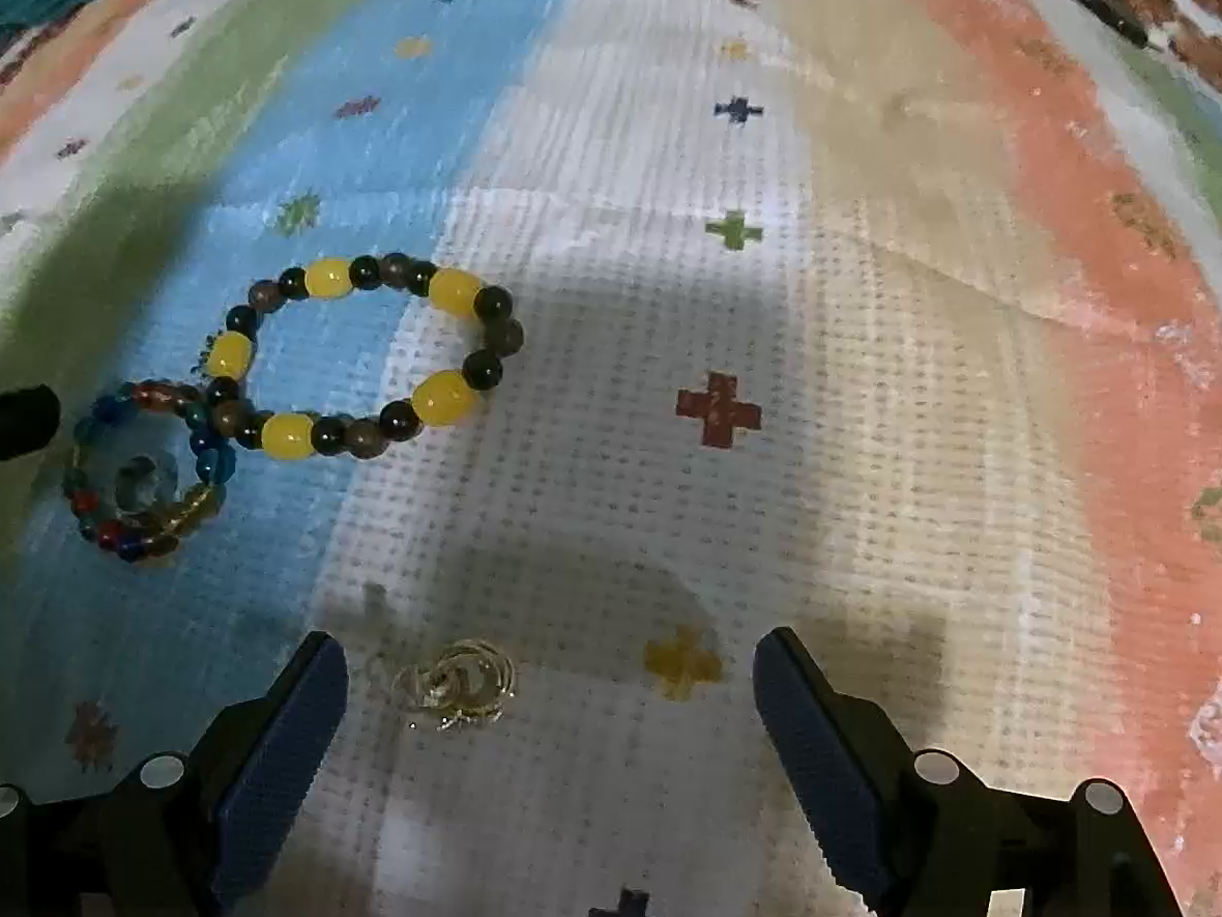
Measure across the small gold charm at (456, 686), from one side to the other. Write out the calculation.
Actual span ≈ 1.7 cm
Opposite edges: (439, 654), (476, 724)
Apparent span = √((476 − 439)² + (724 − 654)²) = 79 px
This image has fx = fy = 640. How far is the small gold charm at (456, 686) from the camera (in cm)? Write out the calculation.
Distance from the camera = focal length × actual span / apparent span = 640 × 1.7 / 79 = 13.8 cm
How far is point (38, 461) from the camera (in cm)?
15.9
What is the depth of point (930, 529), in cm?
13.1
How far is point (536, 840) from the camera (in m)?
0.114
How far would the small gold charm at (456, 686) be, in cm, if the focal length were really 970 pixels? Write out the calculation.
Distance from the camera = focal length × actual span / apparent span = 970 × 1.7 / 79 = 20.9 cm
